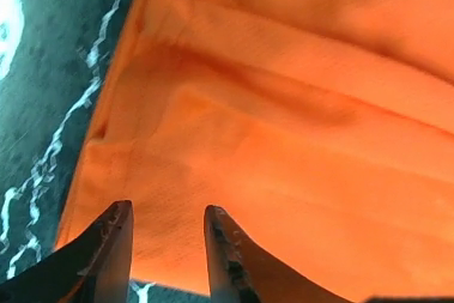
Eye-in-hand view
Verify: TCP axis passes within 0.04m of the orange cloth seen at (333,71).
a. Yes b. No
b. No

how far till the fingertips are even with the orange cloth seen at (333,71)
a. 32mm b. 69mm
a. 32mm

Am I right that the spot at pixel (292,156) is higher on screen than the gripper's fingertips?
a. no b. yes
b. yes

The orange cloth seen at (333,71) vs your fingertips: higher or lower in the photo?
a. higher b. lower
a. higher

